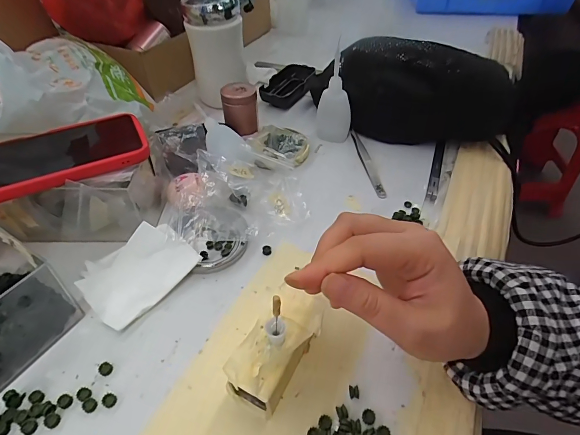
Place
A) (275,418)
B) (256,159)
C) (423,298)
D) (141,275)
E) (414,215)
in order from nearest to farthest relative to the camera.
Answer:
(423,298), (275,418), (141,275), (414,215), (256,159)

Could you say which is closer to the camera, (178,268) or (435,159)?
(178,268)

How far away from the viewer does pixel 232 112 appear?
45.1 centimetres

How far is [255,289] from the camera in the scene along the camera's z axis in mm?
315

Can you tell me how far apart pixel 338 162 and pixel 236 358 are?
271 mm

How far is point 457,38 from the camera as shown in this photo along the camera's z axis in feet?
2.91

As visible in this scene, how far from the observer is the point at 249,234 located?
348 mm

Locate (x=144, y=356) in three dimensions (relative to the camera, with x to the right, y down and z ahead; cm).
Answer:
(-11.1, 10.6, 27.4)

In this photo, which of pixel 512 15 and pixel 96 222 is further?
pixel 512 15

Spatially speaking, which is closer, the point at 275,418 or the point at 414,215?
the point at 275,418

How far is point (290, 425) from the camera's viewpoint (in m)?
0.24

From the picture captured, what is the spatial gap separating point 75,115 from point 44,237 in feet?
0.42

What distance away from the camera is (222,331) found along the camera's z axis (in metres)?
0.29

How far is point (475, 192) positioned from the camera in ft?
1.30

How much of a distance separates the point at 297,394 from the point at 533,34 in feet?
3.30

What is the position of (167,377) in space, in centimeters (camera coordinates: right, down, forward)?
(-9.0, 11.7, 26.4)

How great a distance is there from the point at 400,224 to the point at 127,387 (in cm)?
22.2

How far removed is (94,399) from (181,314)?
81 mm

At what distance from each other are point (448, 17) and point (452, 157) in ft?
2.02

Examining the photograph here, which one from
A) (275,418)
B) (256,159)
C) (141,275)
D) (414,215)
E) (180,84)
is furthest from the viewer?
(180,84)

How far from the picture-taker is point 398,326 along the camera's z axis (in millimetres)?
192

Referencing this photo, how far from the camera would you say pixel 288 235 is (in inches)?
13.89

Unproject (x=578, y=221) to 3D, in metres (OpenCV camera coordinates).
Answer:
(1.100, 0.013, 1.367)
